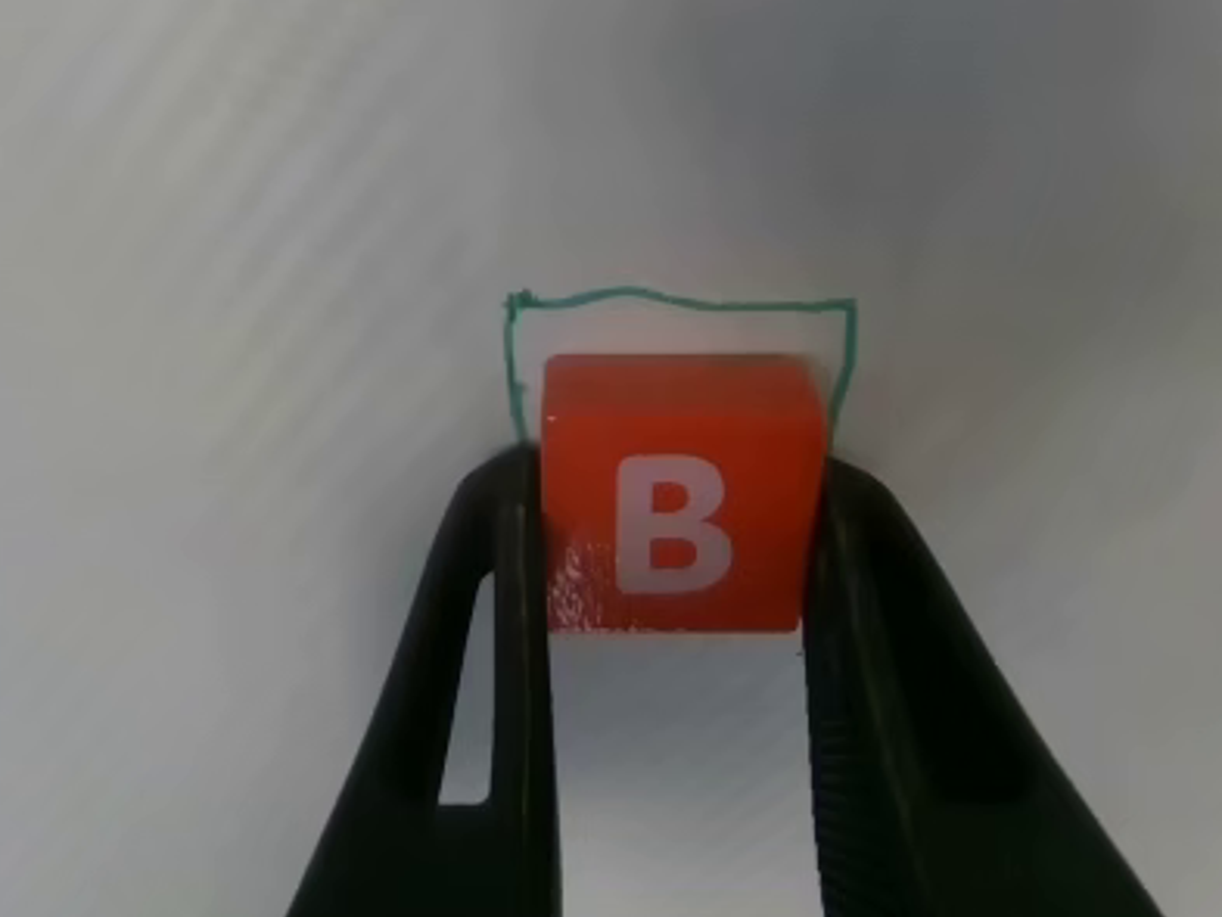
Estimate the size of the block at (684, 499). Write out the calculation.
Actual size ≈ 3.2 cm
Edges: (684, 355), (684, 629)
Apparent size = 629 − 355 = 274 px
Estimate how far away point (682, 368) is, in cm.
11.4
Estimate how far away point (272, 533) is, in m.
0.126
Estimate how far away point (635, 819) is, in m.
0.154
